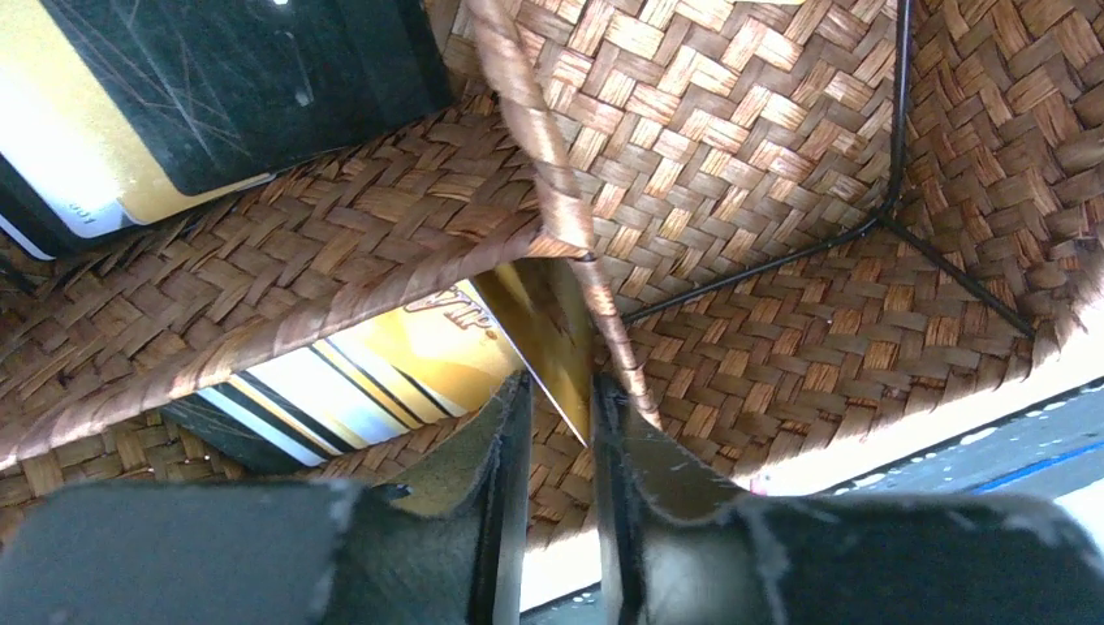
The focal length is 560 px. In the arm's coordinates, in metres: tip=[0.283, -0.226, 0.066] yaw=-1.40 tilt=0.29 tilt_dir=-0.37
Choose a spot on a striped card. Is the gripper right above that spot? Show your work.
Striped card: at (352, 378)
Where the gripper would land: (537, 280)
Error right in the picture ≈ -0.068 m
Error up in the picture ≈ -0.037 m
Picture right, in the arm's axes = (cos(yaw), sin(yaw)) = (cos(-1.40), sin(-1.40)) = (0.170, -0.985)
Picture up, in the arm's axes = (-sin(yaw), cos(yaw)) = (0.985, 0.170)
Move = error right × picture right + error up × picture up = -0.068 × (0.170, -0.985) + (-0.037) × (0.985, 0.170) = (-0.048, 0.061) m
New position = tip + move = (0.283, -0.226) + (-0.048, 0.061) = (0.235, -0.165) m
Length of the move = √((-0.048)² + 0.061²) = 0.078 m
Lined up (within 0.02 m)? 0.078 ≥ 0.02, so no
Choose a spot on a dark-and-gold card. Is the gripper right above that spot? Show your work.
Dark-and-gold card: at (195, 91)
Where the gripper would land: (537, 280)
Error right in the picture ≈ -0.083 m
Error up in the picture ≈ 0.067 m
Picture right, in the arm's axes = (cos(yaw), sin(yaw)) = (cos(-1.40), sin(-1.40)) = (0.170, -0.985)
Picture up, in the arm's axes = (-sin(yaw), cos(yaw)) = (0.985, 0.170)
Move = error right × picture right + error up × picture up = -0.083 × (0.170, -0.985) + 0.067 × (0.985, 0.170) = (0.052, 0.093) m
New position = tip + move = (0.283, -0.226) + (0.052, 0.093) = (0.335, -0.133) m
Length of the move = √(0.052² + 0.093²) = 0.107 m
Lined up (within 0.02 m)? 0.107 ≥ 0.02, so no
